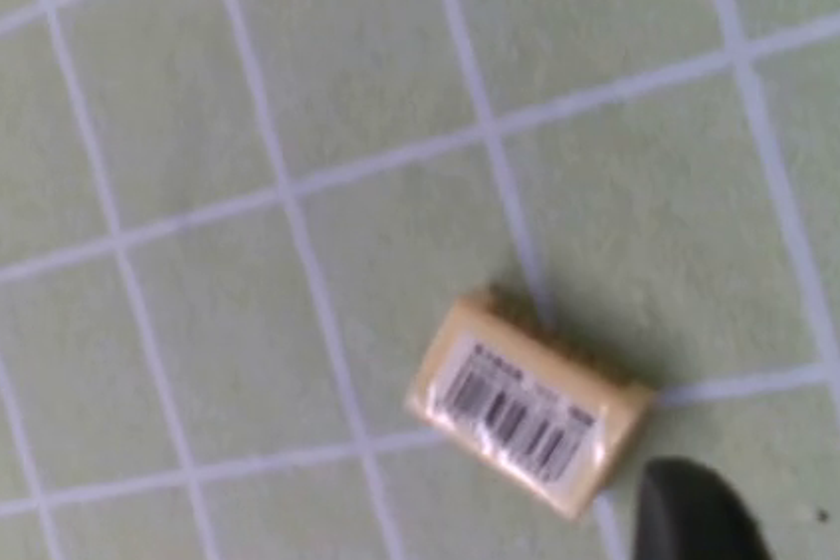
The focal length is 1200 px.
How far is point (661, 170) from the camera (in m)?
0.186
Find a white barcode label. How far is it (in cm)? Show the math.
Location: (512, 413)
Endpoints: (442, 372), (581, 459)
Size in the image = sqrt((581 - 442)**2 + (459 - 372)**2) = 164 px
Actual size ~ 2.5 cm
Distance from the camera = focal length * actual size / size in the image = 1200 * 2.5 / 164 = 18.3 cm
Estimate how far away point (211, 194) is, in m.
0.226
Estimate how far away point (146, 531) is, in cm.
24.5
